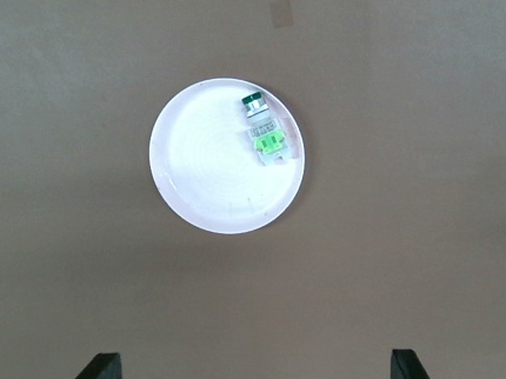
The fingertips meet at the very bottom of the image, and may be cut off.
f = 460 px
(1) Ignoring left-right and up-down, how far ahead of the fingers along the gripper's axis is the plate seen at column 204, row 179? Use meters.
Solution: 0.402 m
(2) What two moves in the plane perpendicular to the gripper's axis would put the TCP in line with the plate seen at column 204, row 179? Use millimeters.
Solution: Left: 94 mm / up: 39 mm
